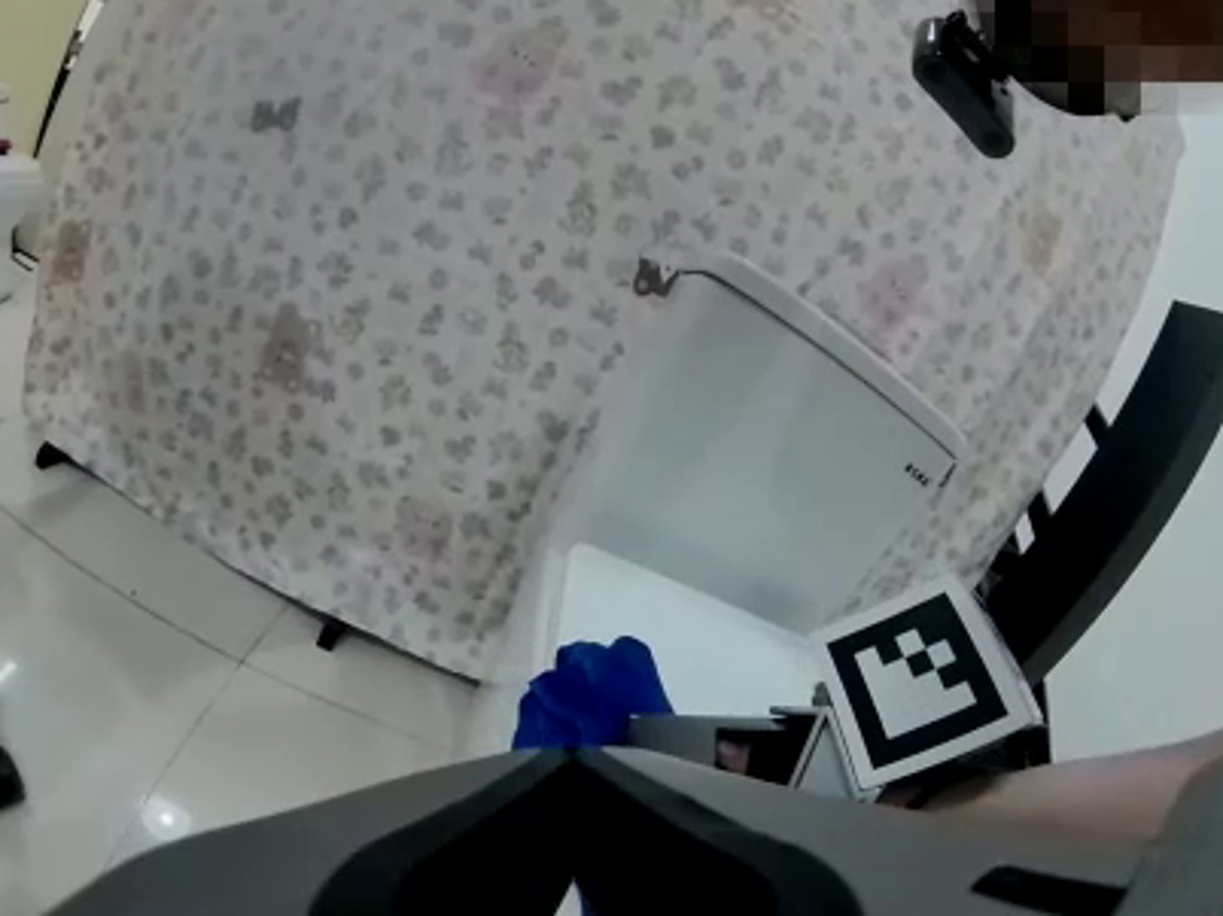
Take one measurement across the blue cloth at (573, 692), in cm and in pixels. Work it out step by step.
Actual size ≈ 8.0 cm
Endpoints: (525, 694), (662, 689)
Apparent size = √((662 - 525)² + (694 - 689)²) = 137 px
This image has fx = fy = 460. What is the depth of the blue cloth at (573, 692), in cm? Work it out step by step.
Distance from the camera = focal length · actual size / apparent size = 460 · 8.0 / 137 = 26.9 cm
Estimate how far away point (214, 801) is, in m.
0.39
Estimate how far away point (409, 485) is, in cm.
63.8
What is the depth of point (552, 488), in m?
0.65
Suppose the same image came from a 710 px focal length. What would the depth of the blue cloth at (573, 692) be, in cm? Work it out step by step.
Distance from the camera = focal length · actual size / apparent size = 710 · 8.0 / 137 = 41.5 cm
